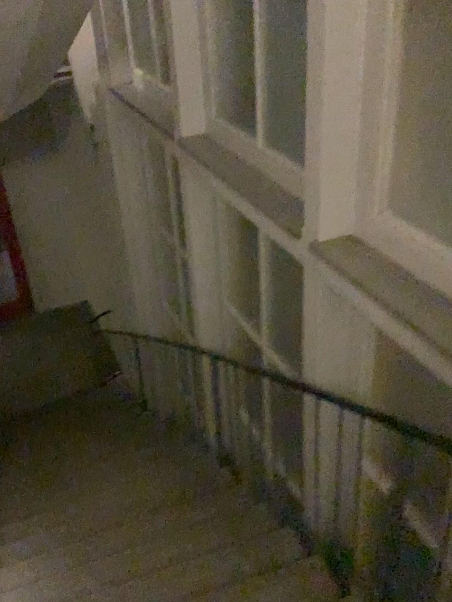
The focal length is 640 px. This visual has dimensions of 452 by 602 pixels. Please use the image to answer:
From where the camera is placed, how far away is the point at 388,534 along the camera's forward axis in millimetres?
2223

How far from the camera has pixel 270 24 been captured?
283 cm

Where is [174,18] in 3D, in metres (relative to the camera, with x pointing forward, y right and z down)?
(3.73, -0.30, -1.65)

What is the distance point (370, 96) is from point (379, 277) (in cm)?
66

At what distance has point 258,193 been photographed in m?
3.27

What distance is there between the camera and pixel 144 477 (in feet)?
14.2

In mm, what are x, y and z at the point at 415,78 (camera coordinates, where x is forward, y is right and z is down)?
(2112, 625, -732)

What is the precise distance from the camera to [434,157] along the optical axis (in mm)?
2152

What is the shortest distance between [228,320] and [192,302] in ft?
1.16

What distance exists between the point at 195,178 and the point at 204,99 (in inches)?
20.1

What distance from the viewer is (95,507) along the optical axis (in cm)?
397

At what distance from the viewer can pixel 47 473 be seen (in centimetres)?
482

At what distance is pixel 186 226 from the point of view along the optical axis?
439cm

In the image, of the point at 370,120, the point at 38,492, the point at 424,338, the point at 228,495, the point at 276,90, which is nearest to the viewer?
the point at 424,338

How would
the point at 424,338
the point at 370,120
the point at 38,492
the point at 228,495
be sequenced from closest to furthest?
the point at 424,338
the point at 370,120
the point at 228,495
the point at 38,492

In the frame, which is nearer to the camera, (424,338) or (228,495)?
(424,338)

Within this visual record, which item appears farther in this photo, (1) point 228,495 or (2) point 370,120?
(1) point 228,495

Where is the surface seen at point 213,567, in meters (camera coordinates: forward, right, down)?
(2.92, -0.06, 1.21)

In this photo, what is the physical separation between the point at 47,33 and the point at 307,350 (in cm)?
246

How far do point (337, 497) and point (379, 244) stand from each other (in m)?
1.44

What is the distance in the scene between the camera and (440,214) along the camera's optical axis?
2.20 meters

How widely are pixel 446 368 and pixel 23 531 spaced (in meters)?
2.83

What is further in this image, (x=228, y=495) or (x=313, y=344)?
(x=228, y=495)
